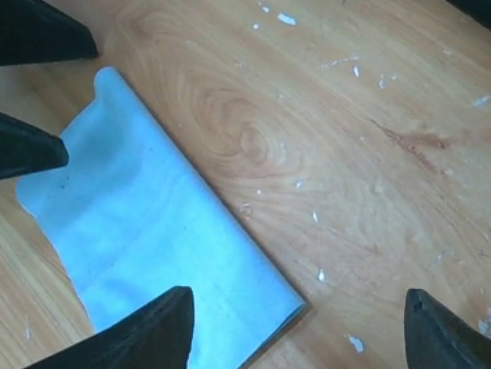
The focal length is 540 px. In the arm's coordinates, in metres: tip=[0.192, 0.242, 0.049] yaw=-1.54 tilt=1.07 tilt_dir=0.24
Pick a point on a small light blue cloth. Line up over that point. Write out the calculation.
Small light blue cloth: at (135, 224)
Spot straight below the gripper: (340, 306)
Gap right in the picture ≈ -0.088 m
Gap up in the picture ≈ 0.033 m
Picture right, in the arm's axes = (cos(yaw), sin(yaw)) = (cos(-1.54), sin(-1.54)) = (0.031, -1.000)
Picture up, in the arm's axes = (-sin(yaw), cos(yaw)) = (1.000, 0.031)
Move = gap right × picture right + gap up × picture up = -0.088 × (0.031, -1.000) + 0.033 × (1.000, 0.031) = (0.030, 0.089) m
Target = tip + move = (0.192, 0.242) + (0.030, 0.089) = (0.222, 0.331) m
Length of the move = √(0.030² + 0.089²) = 0.094 m
Lined up already (within 0.02 m)? 0.094 ≥ 0.02, so no
